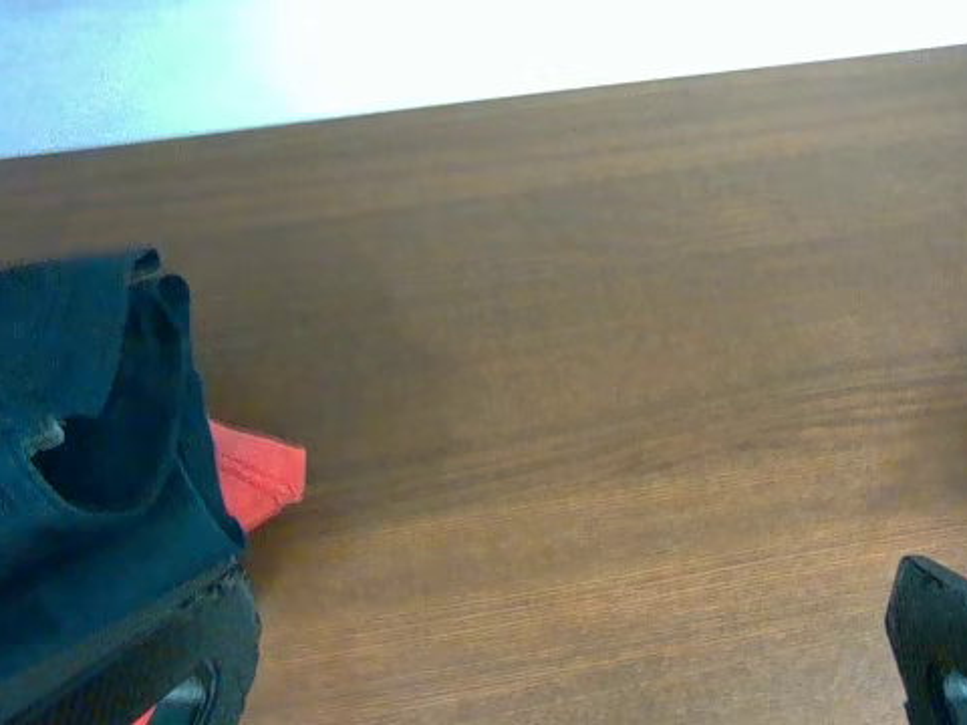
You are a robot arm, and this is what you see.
Question: How far off is the large dark navy-blue fabric garment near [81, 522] from whoever took this picture?
Answer: 20.5cm

Question: Sideways distance, fingertips to the large dark navy-blue fabric garment?
Answer: 15.7cm left

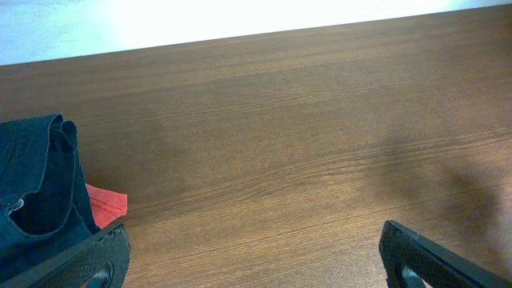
Question: How far off is the large dark navy-blue fabric garment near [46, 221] from whoever took this picture?
Answer: 24.3cm

Question: Sideways distance, fingertips to the large dark navy-blue fabric garment?
Answer: 19.8cm left

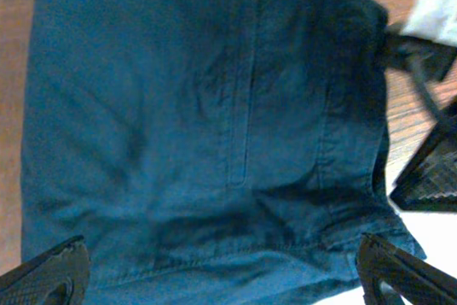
Question: How far off is the large dark navy-blue fabric garment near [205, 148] from whoever took this picture?
Answer: 21.0cm

Question: Sideways distance, fingertips to the large dark navy-blue fabric garment?
Answer: 1.4cm left

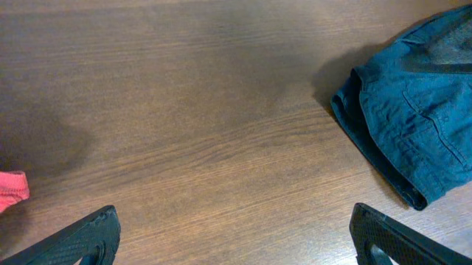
Question: How far off is the large dark navy-blue fabric garment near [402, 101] from whoever took this picture?
Answer: 35.7cm

Question: Sideways distance, fingertips to the large dark navy-blue fabric garment?
Answer: 24.9cm right

